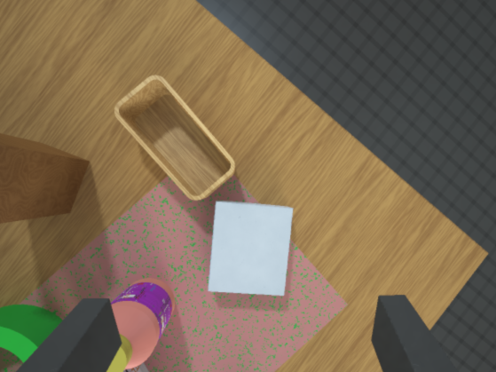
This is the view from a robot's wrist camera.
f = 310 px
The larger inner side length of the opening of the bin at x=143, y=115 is 0.102 metres.
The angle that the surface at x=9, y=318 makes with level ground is 90 degrees.
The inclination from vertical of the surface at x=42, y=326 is 0 degrees.
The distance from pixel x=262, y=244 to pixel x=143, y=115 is 0.177 metres.
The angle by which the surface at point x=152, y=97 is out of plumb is 0 degrees.
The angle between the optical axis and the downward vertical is 2 degrees.
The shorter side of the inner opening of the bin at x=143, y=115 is 0.047 metres.
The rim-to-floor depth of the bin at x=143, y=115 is 0.044 metres.
